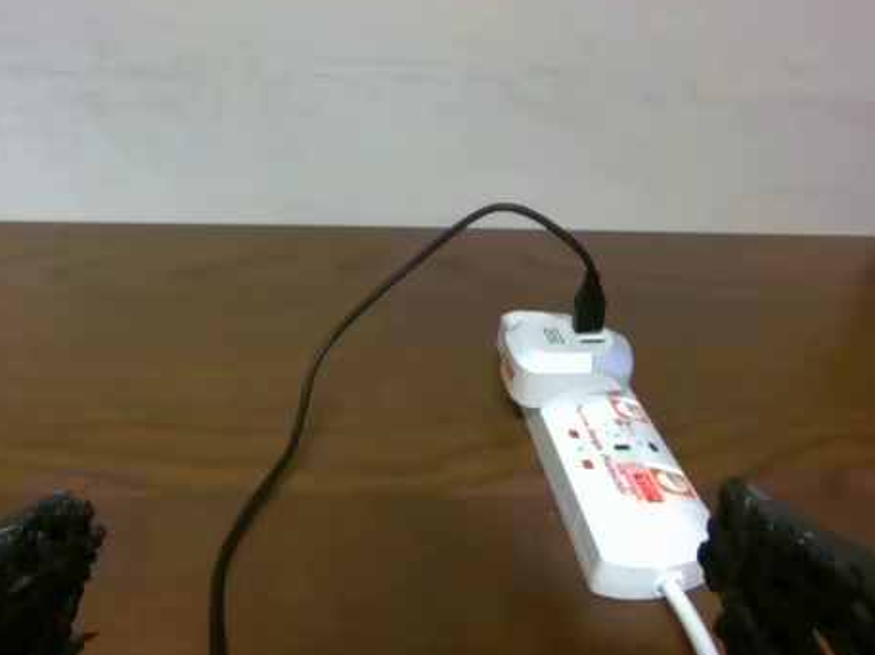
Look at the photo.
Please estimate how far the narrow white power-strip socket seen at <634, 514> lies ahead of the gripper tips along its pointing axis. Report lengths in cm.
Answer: Around 14.7 cm
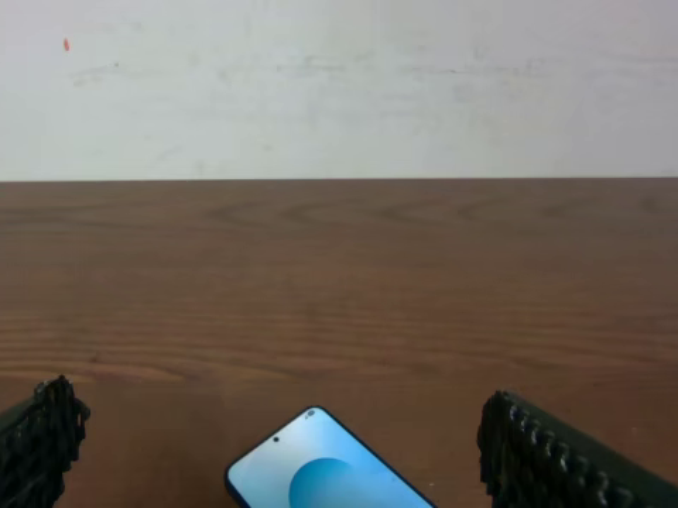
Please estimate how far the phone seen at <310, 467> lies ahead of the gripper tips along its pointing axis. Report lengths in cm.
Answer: Around 10.4 cm
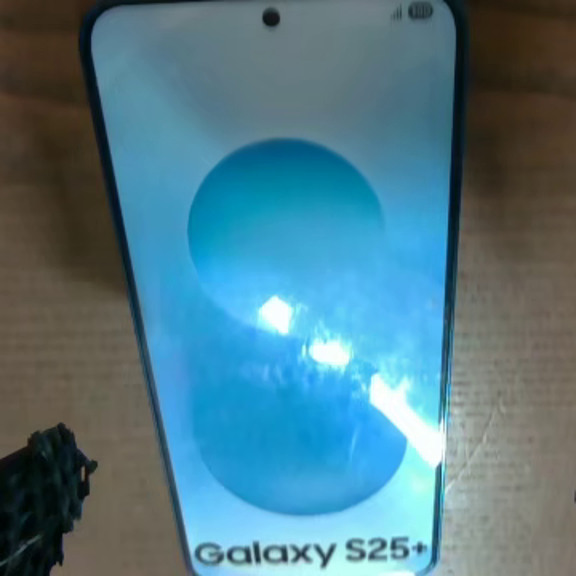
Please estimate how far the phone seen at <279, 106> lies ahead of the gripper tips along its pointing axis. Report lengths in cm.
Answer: Around 3.9 cm
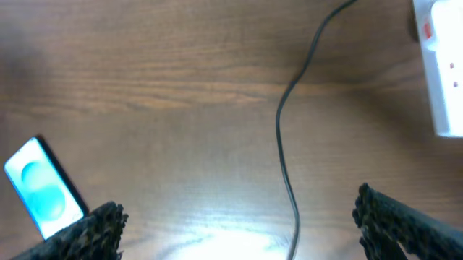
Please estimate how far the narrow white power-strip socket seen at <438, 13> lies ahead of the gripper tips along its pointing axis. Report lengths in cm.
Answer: Around 20.9 cm
